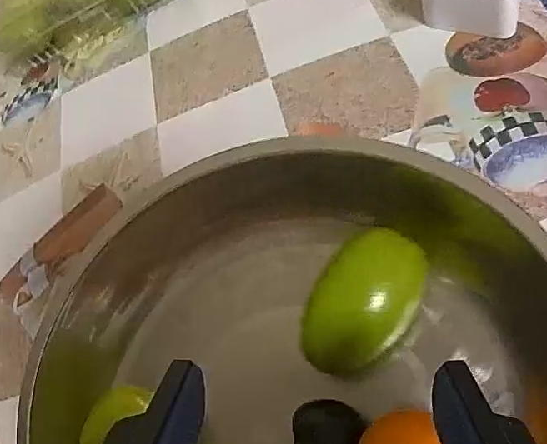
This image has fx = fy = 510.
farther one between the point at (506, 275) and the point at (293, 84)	point at (293, 84)
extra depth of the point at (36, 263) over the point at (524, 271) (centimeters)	10.1
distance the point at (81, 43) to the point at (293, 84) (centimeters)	17.5
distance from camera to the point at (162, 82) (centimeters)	28.3
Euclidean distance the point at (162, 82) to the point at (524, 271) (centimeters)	21.8
